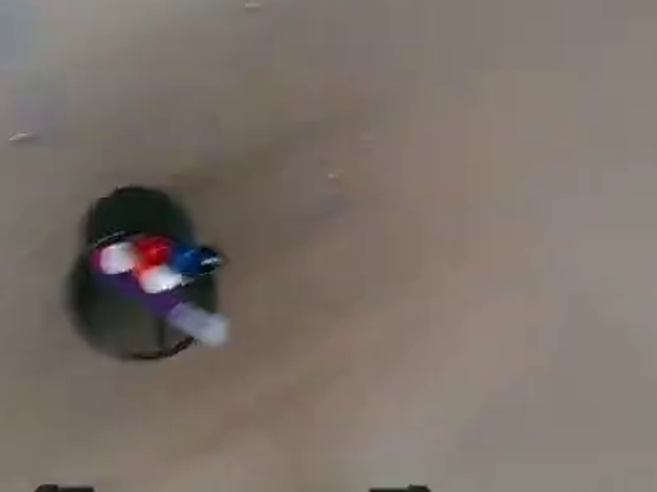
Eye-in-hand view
How far away does point (445,253) sit from the point where this was shot (cm)? Use a full sentence.
From where the picture was taken, point (445,253) is about 53.0 cm away.
I'd like to know which is nearer the camera: point (571,470) or point (168,362). Use a full sentence.
In the comparison between point (571,470) and point (168,362), the closer to the camera is point (168,362).
Point to a pen holder, then give the depth in cm.
(131,324), 36.3 cm
